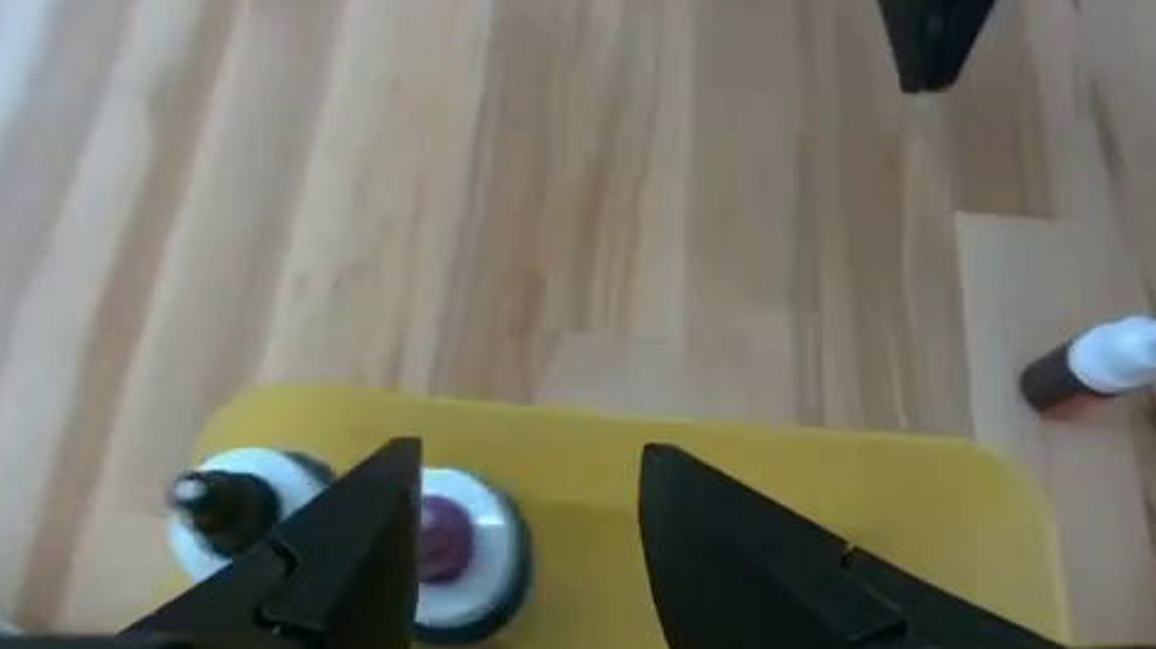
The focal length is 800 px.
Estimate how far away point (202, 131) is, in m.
0.296
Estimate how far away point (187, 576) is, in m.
0.234
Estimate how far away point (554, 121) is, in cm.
28.7
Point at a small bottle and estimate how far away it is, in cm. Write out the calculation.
Location: (1100, 366)
Endpoints: (1090, 331), (1116, 395)
Size in pixels = sqrt((1116 - 1090)^2 + (395 - 331)^2) = 69 px
Real size: about 1.9 cm
Distance = focal length * real size / size in pixels = 800 * 1.9 / 69 = 22.0 cm
